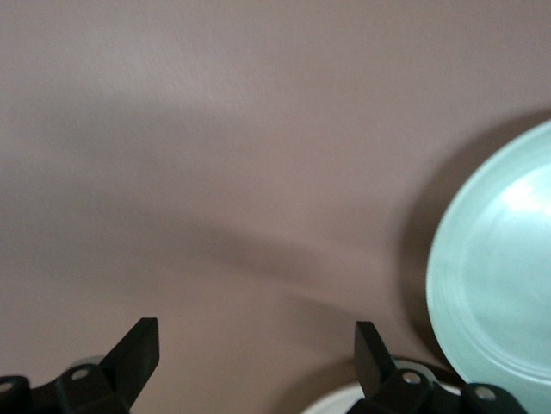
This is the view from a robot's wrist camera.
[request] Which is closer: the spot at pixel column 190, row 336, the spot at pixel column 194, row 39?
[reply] the spot at pixel column 194, row 39
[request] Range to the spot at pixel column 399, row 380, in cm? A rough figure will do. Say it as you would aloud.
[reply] ten centimetres
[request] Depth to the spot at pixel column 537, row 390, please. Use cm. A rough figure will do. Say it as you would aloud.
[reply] twenty-two centimetres
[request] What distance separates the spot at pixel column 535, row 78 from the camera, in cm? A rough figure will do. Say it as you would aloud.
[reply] twenty centimetres
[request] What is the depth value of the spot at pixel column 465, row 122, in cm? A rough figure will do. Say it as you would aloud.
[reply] twenty-one centimetres
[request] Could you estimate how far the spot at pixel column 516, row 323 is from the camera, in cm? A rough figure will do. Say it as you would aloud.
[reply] twenty-two centimetres
